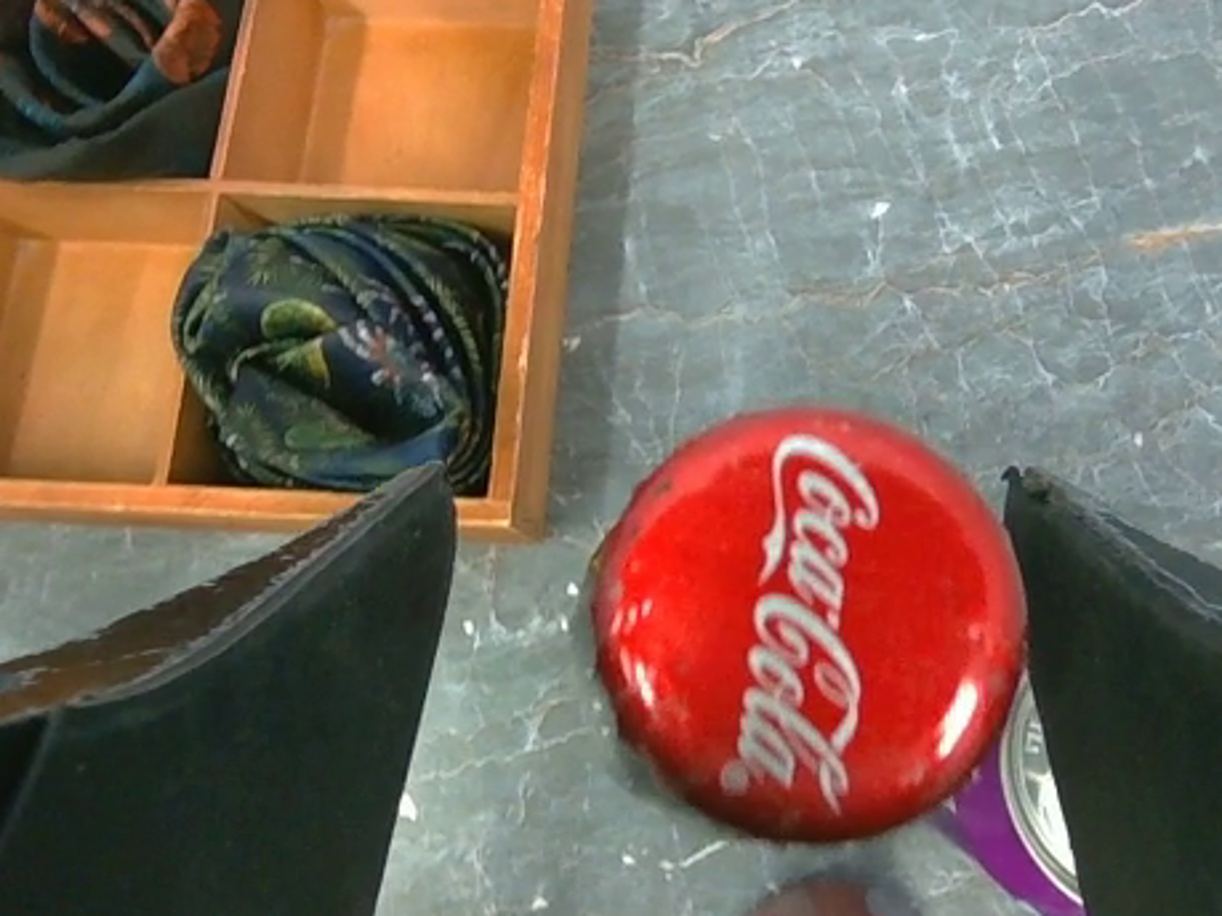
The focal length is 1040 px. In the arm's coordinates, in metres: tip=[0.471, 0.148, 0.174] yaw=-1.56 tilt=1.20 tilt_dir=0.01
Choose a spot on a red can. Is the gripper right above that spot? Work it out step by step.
Red can: at (810, 613)
Spot straight below the gripper: (719, 611)
Gap right in the image ≈ 0.005 m
Gap up in the image ≈ -0.024 m
Image right, in the arm's axes = (cos(yaw), sin(yaw)) = (cos(-1.56), sin(-1.56)) = (0.011, -1.000)
Image up, in the arm's axes = (-sin(yaw), cos(yaw)) = (1.000, 0.011)
Move = gap right × image right + gap up × image up = 0.005 × (0.011, -1.000) + (-0.024) × (1.000, 0.011) = (-0.024, -0.005) m
New position = tip + move = (0.471, 0.148) + (-0.024, -0.005) = (0.447, 0.143) m
Length of the move = √((-0.024)² + (-0.005)²) = 0.025 m
Lined up (within 0.02 m)? 0.025 ≥ 0.02, so no
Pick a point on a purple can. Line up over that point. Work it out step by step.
Purple can: at (1007, 813)
Spot straight below the gripper: (719, 611)
Gap right in the image ≈ 0.051 m
Gap up in the image ≈ -0.046 m
Image right, in the arm's axes = (cos(yaw), sin(yaw)) = (cos(-1.56), sin(-1.56)) = (0.011, -1.000)
Image up, in the arm's axes = (-sin(yaw), cos(yaw)) = (1.000, 0.011)
Move = gap right × image right + gap up × image up = 0.051 × (0.011, -1.000) + (-0.046) × (1.000, 0.011) = (-0.045, -0.052) m
New position = tip + move = (0.471, 0.148) + (-0.045, -0.052) = (0.426, 0.096) m
Length of the move = √((-0.045)² + (-0.052)²) = 0.069 m
Lined up before moving (within 0.02 m)? 0.069 ≥ 0.02, so no
